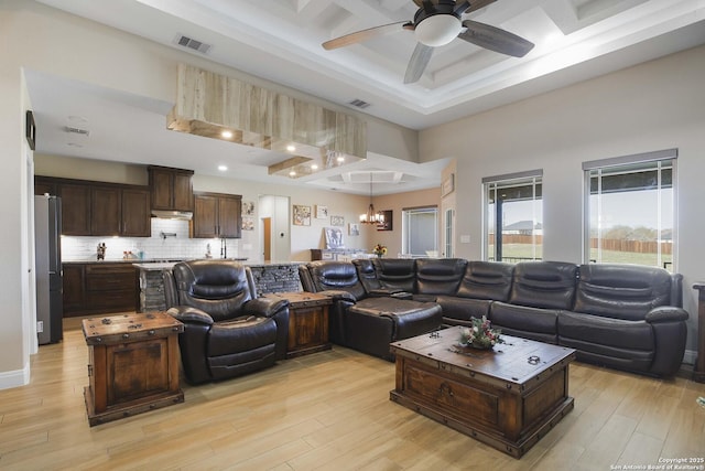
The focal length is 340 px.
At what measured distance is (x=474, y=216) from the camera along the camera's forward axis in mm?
5551

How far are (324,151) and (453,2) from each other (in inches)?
104

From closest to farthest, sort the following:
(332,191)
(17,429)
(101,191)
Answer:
(17,429) < (101,191) < (332,191)

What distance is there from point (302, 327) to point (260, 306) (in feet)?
2.00

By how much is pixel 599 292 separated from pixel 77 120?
679 cm

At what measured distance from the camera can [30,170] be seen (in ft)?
12.3

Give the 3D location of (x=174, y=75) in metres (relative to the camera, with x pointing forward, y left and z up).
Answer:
(3.51, 1.83, 1.65)

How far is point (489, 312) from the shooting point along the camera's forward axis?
4297 millimetres

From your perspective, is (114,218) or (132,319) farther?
(114,218)

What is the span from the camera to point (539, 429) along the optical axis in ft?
7.25

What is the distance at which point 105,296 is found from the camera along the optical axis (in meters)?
6.22

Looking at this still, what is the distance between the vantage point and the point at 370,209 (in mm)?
10828

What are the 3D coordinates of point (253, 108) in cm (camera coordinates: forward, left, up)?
(393, 114, 146)

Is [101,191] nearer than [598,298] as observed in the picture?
No

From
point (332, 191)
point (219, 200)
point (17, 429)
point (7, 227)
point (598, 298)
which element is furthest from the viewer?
point (332, 191)

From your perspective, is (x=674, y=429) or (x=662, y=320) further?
(x=662, y=320)

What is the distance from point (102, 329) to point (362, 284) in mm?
3186

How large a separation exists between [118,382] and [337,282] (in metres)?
2.73

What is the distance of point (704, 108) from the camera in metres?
3.50

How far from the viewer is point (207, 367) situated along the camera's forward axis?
3.00 metres

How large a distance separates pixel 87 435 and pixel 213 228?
5829 millimetres

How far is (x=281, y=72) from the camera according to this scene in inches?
155

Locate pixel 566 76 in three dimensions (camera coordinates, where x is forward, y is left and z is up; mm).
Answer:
(4152, -2613, 1935)
